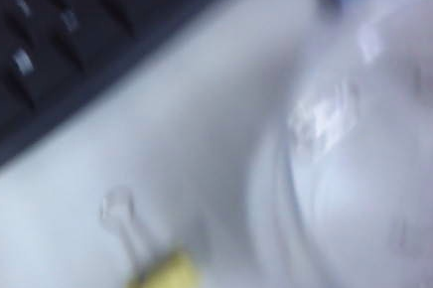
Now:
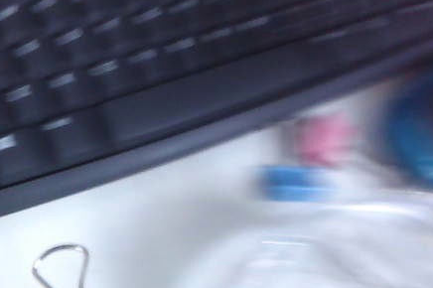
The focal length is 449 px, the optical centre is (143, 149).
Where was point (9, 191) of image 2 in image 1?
[43, 108]
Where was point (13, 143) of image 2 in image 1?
[30, 61]
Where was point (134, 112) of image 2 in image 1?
out of view
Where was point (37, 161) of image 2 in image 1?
[58, 69]
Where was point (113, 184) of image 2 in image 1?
[149, 70]
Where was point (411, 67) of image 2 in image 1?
out of view
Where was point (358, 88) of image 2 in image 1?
out of view
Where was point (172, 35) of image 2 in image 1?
out of view
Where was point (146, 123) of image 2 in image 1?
out of view
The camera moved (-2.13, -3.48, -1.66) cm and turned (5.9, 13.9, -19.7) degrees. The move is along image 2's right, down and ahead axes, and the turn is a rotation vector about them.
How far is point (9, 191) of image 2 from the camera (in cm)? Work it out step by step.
Same point in image 1: (43, 108)
Lens distortion: small
Corrected for the turn = (43, 108) rotated by (-5.9, -13.9, 19.7) degrees = (-63, 99)
Parallax in y = 99 − 191 = -92 px
Pixels from centre = 99 − 149 = -50 px
Depth = (focal length × move down − pixels from centre × move ahead) ÷ parallax = (449 × (-3.48) − (-50) × (-1.66)) ÷ (-92) = (-1562.52 − 83) ÷ (-92) = -1645.52 ÷ (-92) = 17.9 cm
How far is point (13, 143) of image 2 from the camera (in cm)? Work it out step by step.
Same point in image 1: (30, 61)
Lens distortion: small
Corrected for the turn = (30, 61) rotated by (-5.9, -13.9, 19.7) degrees = (-58, 48)
Parallax in y = 48 − 143 = -95 px
Pixels from centre = 48 − 149 = -101 px
Depth = (focal length × move down − pixels from centre × move ahead) ÷ parallax = (449 × (-3.48) − (-101) × (-1.66)) ÷ (-95) = (-1562.52 − 167.66) ÷ (-95) = -1730.18 ÷ (-95) = 18.2 cm
